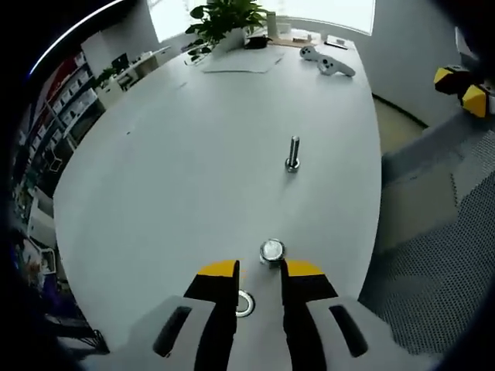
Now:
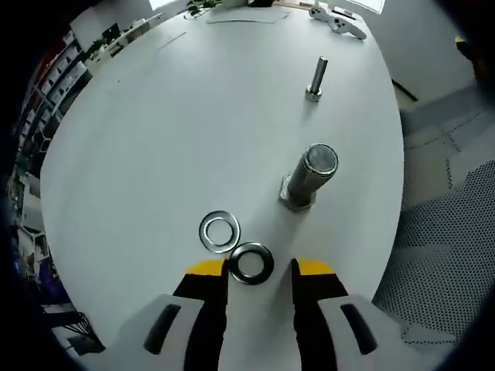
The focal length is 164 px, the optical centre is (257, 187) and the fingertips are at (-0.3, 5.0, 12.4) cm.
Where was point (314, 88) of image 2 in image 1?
[291, 162]
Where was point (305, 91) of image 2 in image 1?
[285, 163]
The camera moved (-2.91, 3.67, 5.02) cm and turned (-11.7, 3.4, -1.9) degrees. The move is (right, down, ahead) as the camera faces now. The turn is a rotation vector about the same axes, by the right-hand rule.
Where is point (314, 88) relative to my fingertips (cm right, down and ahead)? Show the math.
Match in image 1: (291, 162)
Lens distortion: too large to triangulate
Depth ≈ 15.3 cm
Right of the camera ≈ 6.5 cm
Down from the camera ≈ -11.3 cm
Offset = (right, down, depth) - fingertips = (6.5, -11.3, 15.3) - (-0.3, 5.0, 12.4) = (6.8, -16.3, 2.9) cm
Between the fingers? no
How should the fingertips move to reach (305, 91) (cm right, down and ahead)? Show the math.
Match in image 1: (285, 163)
Lens distortion: too large to triangulate
Depth ≈ 16.6 cm
Right of the camera ≈ 5.7 cm
Down from the camera ≈ -11.5 cm
Offset = (right, down, depth) - fingertips = (5.7, -11.5, 16.6) - (-0.3, 5.0, 12.4) = (6.0, -16.5, 4.2) cm
Between the fingers? no
